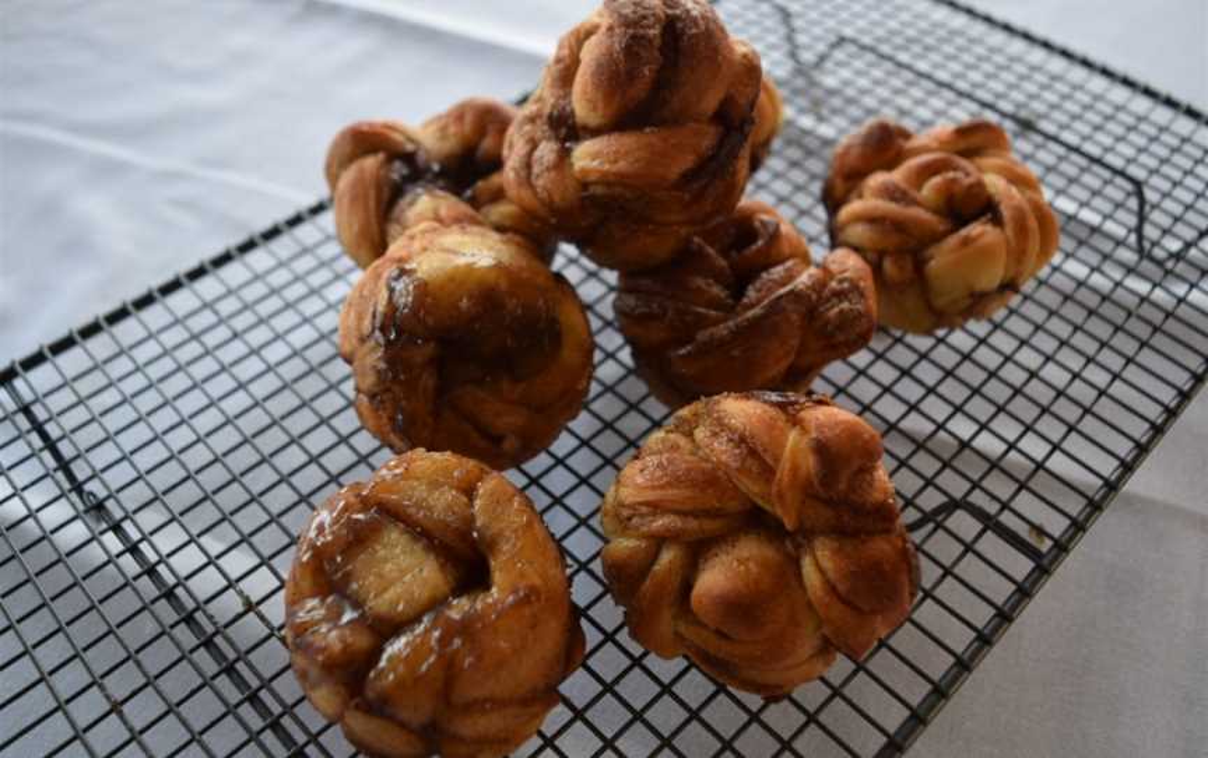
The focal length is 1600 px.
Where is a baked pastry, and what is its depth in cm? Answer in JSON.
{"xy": [758, 540], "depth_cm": 40.7}
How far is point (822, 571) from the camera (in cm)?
39.9
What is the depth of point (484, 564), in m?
0.407
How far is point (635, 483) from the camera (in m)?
0.422
